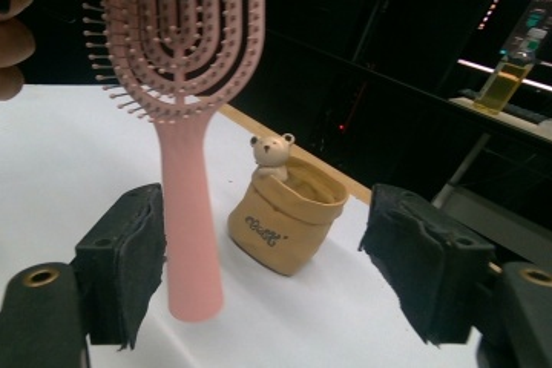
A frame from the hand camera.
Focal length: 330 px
Query: How wide is the tan sack-shaped pot, for grasping purposes?
Result: 7 centimeters.
Query: how far apart the small bear at pixel [272, 147] and the tan sack-shaped pot at pixel [281, 218]
Result: 5 centimeters.
Query: Which one is farther, camera-wise: the tan sack-shaped pot or the handle at pixel [192, 258]?
Result: The tan sack-shaped pot.
